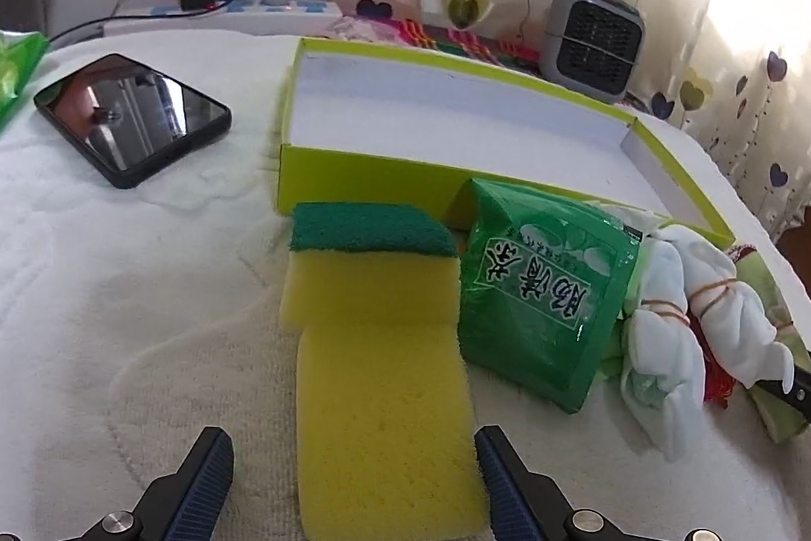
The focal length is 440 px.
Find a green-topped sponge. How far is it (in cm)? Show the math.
Position in the image: (372, 291)
Endpoints: (297, 379), (462, 363)
Apparent size = √((462 - 297)² + (379 - 363)²) = 166 px
True size ≈ 4.5 cm
Distance from the camera = focal length × true size / apparent size = 440 × 4.5 / 166 = 11.9 cm
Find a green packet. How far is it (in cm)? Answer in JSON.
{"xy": [546, 265], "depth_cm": 14.2}
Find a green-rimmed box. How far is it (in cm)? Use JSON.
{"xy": [380, 124], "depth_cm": 24.0}
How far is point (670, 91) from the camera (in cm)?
45.8
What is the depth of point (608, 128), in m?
0.29
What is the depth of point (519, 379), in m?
0.15
